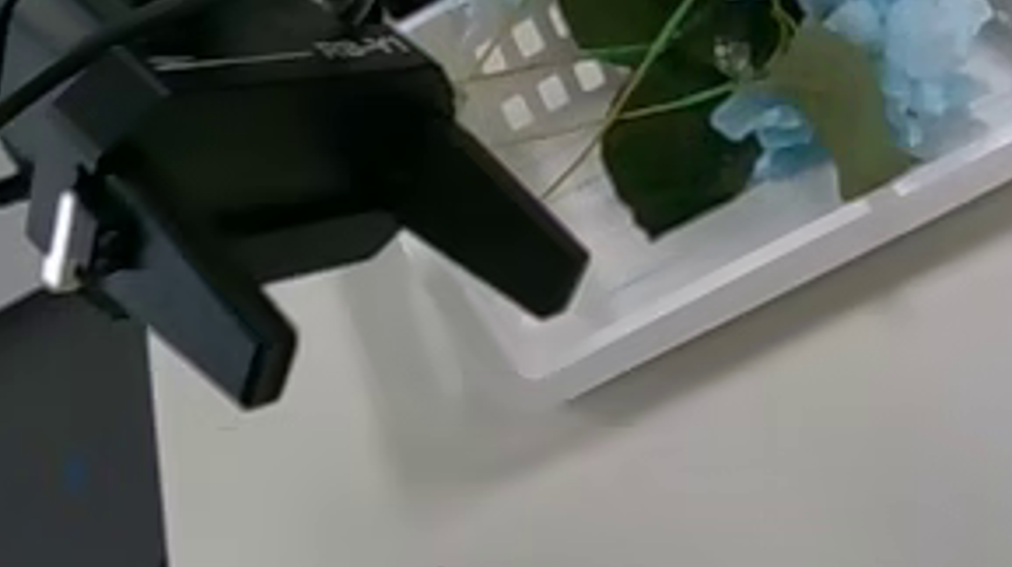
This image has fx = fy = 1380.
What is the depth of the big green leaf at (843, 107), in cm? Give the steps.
Real span ≈ 8.2 cm
Edges: (796, 39), (891, 177)
Apparent span = sqrt((891 - 796)^2 + (177 - 39)^2) = 168 px
Depth = focal length * real span / apparent span = 1380 * 8.2 / 168 = 67.4 cm
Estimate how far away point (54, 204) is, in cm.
32.9
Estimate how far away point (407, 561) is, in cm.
68.0
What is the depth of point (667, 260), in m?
0.734
